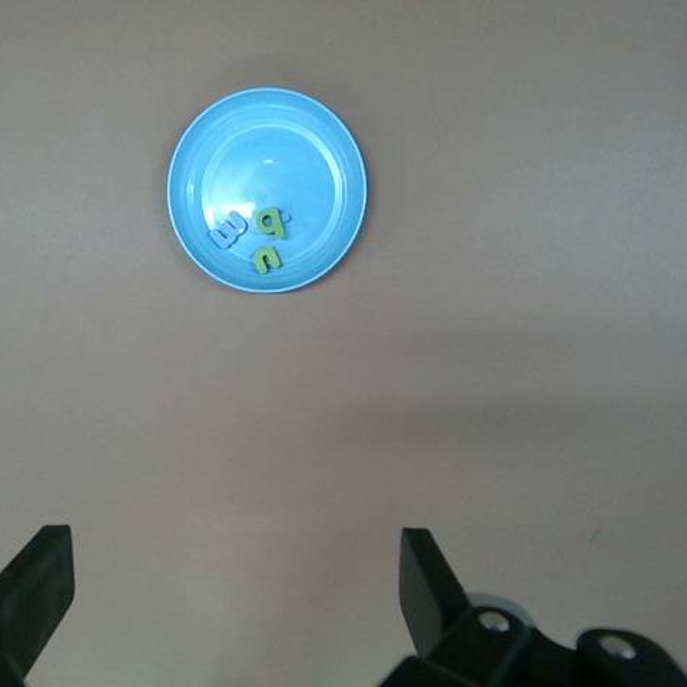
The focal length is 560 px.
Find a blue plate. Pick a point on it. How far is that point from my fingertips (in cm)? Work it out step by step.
Where the fingertips would meet: at (235, 559), depth ≈ 16.4 cm
Blue plate: at (268, 149), depth ≈ 56.4 cm
Ahead = object depth - fingertip depth = 56.4 - 16.4 = 40.0 cm
Right of the fingertips ≈ 0.8 cm
Down from the fingertips ≈ -26.6 cm
Total distance = √(ahead² + right² + down²) = √(40.0² + 0.8² + (-26.6)²) = 48.0 cm
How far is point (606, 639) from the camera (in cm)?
9.8
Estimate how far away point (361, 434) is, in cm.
60.9
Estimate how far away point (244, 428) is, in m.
0.616
